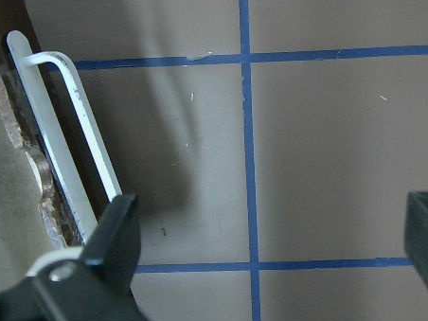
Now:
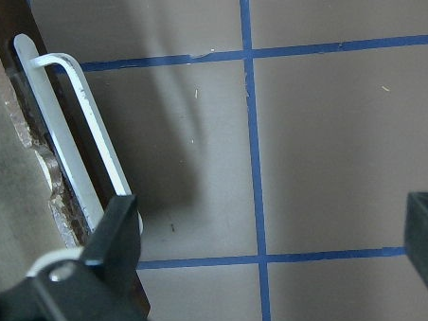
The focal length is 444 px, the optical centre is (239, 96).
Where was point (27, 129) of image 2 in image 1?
[18, 129]
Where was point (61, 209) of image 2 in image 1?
[50, 213]
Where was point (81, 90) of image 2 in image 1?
[75, 90]
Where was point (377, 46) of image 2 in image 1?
[376, 55]
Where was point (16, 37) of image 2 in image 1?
[9, 33]
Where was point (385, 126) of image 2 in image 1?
[382, 135]
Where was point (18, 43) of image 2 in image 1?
[11, 39]
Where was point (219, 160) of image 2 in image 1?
[213, 165]
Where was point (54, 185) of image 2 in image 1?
[44, 187]
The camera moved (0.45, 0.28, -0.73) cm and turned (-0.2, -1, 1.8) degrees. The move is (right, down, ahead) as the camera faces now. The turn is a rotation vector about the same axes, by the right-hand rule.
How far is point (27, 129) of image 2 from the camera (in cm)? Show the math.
In image 1: (18, 129)
Lens distortion: small
Corrected for the turn = (18, 129) rotated by (0.2, 1, -1.8) degrees = (29, 134)
Shift in y = 134 - 129 = 5 px, too small to triangulate
Depth by eye ≈ 30.7 cm
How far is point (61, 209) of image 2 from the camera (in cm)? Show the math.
In image 1: (50, 213)
Lens distortion: small
Corrected for the turn = (50, 213) rotated by (0.2, 1, -1.8) degrees = (63, 216)
Shift in y = 216 - 209 = 7 px, too small to triangulate
Depth by eye ≈ 31.6 cm
